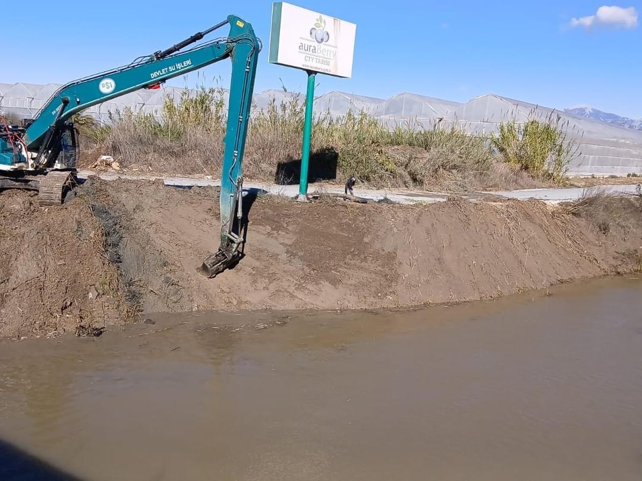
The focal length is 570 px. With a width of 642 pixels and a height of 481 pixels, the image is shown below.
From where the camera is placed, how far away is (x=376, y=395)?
20.6 ft

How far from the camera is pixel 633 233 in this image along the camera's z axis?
1403 cm

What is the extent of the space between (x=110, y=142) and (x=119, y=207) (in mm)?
8116

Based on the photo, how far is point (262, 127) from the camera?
57.3 ft

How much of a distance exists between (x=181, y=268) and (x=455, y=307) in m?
4.62

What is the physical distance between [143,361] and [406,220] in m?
5.83

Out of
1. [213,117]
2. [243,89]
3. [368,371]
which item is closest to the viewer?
[368,371]

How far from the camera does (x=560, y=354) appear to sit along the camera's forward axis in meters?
7.93

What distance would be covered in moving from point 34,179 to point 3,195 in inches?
21.3

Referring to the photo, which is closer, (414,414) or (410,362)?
(414,414)

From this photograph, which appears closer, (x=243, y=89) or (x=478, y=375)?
(x=478, y=375)

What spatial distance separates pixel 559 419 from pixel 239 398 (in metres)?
3.36

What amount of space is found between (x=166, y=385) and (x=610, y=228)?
38.4ft

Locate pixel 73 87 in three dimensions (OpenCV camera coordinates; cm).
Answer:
(-389, -240, 893)

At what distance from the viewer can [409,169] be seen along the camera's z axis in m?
17.2

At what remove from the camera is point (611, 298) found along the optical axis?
11047mm

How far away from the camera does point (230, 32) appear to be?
875 centimetres

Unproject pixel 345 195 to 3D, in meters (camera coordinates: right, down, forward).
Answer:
(0.50, -0.95, 11.83)

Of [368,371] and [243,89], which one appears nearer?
[368,371]

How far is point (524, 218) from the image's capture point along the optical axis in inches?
489

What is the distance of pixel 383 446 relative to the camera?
5.21 m

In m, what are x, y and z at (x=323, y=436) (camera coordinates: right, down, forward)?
(0.03, 1.85, 5.34)

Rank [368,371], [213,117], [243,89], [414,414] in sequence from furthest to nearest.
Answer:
1. [213,117]
2. [243,89]
3. [368,371]
4. [414,414]
